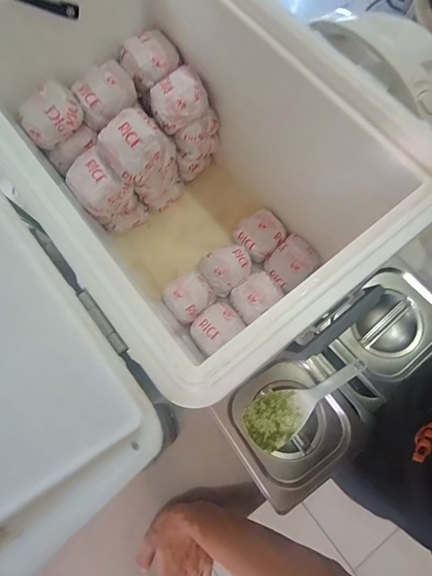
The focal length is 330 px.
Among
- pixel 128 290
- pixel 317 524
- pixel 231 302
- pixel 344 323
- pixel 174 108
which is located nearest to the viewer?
pixel 128 290

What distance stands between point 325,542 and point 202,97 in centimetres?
139.4

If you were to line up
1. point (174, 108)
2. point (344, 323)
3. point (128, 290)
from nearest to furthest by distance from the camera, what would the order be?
1. point (128, 290)
2. point (344, 323)
3. point (174, 108)

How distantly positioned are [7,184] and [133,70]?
287mm

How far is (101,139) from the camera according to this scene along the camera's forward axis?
433 millimetres

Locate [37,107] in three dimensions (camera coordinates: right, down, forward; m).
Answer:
(-0.227, -0.229, 0.422)

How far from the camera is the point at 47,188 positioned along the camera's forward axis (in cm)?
29.3

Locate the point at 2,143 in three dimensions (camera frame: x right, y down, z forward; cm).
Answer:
(-19.2, -12.9, 29.9)

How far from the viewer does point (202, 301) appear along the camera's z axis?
514mm

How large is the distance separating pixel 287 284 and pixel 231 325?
0.376 ft

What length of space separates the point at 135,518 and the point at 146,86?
0.807 metres

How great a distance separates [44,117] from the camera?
42.4 centimetres

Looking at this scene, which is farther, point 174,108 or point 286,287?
point 286,287

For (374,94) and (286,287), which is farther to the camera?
(286,287)

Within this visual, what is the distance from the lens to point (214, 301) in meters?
0.530

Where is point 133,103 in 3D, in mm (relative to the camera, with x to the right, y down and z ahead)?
(-118, -264, 475)

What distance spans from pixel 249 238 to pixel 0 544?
477 mm

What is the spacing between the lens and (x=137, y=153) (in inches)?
17.03

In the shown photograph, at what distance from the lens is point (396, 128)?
29.5 cm

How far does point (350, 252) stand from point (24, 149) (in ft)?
1.000

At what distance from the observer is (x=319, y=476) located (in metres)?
0.439

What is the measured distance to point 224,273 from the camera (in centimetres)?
51.4

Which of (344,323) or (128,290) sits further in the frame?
(344,323)
